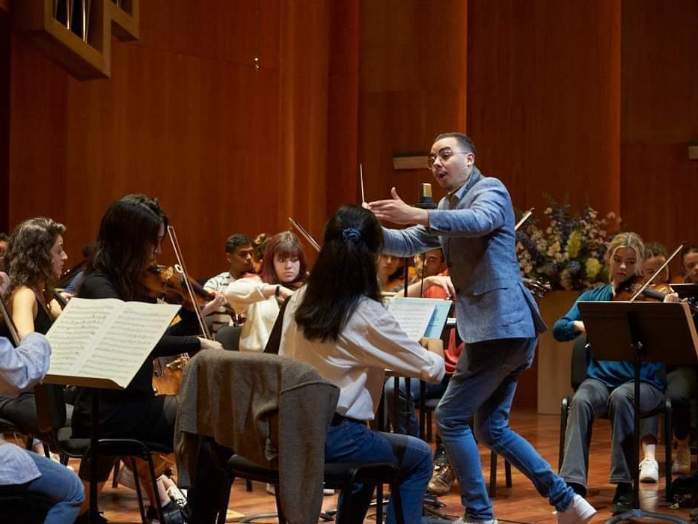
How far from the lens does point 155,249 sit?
3763mm

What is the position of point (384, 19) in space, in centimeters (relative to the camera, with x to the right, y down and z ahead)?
(32, -217, 925)

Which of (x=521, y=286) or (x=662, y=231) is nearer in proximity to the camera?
(x=521, y=286)

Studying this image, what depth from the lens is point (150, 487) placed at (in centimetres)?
426

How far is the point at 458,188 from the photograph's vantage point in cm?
401

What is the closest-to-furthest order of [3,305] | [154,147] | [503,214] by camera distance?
[3,305]
[503,214]
[154,147]

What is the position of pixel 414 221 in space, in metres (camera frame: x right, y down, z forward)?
(0.23, -0.14, 3.55)

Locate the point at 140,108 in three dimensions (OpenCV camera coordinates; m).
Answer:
(-1.71, -1.25, 8.45)

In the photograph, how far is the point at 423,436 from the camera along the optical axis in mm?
5253

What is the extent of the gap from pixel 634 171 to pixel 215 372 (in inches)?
264

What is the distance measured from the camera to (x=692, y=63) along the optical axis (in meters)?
8.75

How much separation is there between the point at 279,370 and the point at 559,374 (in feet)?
17.3

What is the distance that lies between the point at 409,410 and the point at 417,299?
874 mm

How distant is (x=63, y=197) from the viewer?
788cm

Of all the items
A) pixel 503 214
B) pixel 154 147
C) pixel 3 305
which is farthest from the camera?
pixel 154 147

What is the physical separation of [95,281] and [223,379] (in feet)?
2.88

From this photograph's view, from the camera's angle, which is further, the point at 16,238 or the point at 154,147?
the point at 154,147

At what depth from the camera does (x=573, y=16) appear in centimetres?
845

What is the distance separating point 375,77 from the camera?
9.31m

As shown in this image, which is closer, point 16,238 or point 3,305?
point 3,305

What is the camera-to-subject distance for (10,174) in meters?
7.55

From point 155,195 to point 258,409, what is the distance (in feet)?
19.2

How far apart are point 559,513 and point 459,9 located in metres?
6.20
